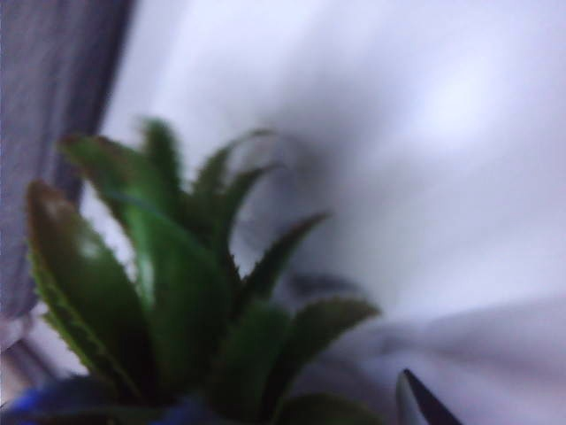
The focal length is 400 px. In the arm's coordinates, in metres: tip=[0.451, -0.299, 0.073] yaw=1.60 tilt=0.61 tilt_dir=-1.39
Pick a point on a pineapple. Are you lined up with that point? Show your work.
Pineapple: at (186, 344)
Spot straight below the gripper: (331, 285)
Offset right in the image ≈ -0.005 m
Offset up in the image ≈ 0.018 m, after correcting for the viewing angle (in raw pixels, the point is below the landing spot)
Image right, in the arm's axes = (cos(yaw), sin(yaw)) = (cos(1.60), sin(1.60)) = (-0.029, 1.000)
Image up, in the arm's axes = (-sin(yaw), cos(yaw)) = (-1.000, -0.029)
Move = offset right × image right + offset up × image up = -0.005 × (-0.029, 1.000) + 0.018 × (-1.000, -0.029) = (-0.018, -0.006) m
Target = tip + move = (0.451, -0.299) + (-0.018, -0.006) = (0.433, -0.305) m
Length of the move = √((-0.018)² + (-0.006)²) = 0.019 m
Lined up (within 0.02 m)? 0.019 < 0.02, so yes
